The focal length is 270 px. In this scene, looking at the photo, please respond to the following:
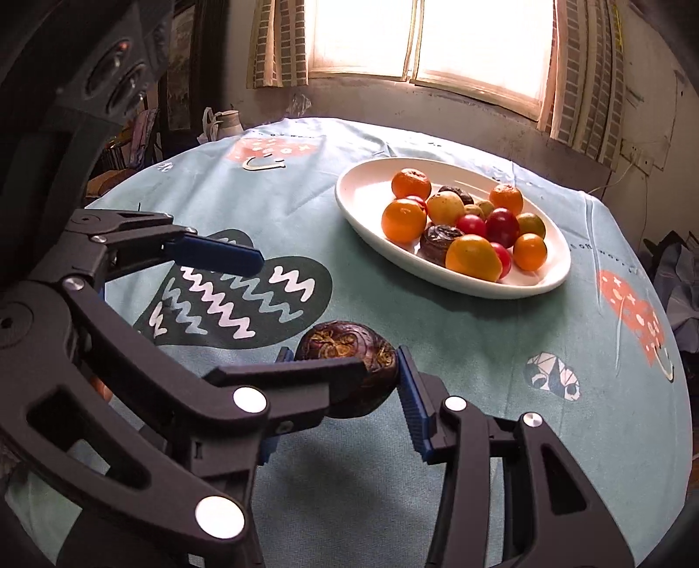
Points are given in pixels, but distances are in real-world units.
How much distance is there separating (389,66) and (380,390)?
1200mm

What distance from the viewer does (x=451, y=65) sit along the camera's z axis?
0.718 meters

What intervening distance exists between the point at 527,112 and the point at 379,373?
110.9 cm

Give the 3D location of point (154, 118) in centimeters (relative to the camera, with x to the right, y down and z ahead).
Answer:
(-129.0, -112.5, 120.0)

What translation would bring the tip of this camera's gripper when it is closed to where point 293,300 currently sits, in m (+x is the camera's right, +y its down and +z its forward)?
(-0.038, -0.026, 0.054)

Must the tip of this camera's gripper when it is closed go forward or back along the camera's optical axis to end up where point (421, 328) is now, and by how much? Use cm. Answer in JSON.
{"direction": "forward", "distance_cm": 4.1}

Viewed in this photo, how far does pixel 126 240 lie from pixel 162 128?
2.011 meters

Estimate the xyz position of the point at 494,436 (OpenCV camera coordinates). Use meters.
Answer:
(0.044, 0.045, 0.061)

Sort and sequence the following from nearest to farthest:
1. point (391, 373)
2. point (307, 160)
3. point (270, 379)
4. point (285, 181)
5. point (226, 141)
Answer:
point (270, 379) < point (391, 373) < point (285, 181) < point (307, 160) < point (226, 141)

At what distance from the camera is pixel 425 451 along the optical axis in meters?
0.062

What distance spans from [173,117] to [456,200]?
6.107 feet

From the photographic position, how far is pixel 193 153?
1.315 ft

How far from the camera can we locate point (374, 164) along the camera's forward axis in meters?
0.308

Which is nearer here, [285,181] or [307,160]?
[285,181]

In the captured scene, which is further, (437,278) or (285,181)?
(285,181)

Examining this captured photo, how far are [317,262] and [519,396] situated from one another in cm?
17.6

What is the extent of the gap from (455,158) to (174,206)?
0.436 metres

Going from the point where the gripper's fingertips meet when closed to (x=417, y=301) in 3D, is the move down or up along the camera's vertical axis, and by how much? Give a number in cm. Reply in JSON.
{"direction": "up", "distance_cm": 2.5}

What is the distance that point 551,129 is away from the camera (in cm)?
55.8

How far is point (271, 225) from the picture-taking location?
0.249 metres

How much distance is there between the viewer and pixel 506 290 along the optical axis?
15.4 cm

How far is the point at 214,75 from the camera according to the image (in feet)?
3.462

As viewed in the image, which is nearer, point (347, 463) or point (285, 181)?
point (347, 463)

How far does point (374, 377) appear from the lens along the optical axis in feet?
0.325

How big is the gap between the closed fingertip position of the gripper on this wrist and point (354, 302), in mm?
61

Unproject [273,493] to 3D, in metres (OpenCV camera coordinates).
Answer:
(-0.034, 0.097, 0.094)

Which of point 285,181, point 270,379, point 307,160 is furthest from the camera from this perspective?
point 307,160
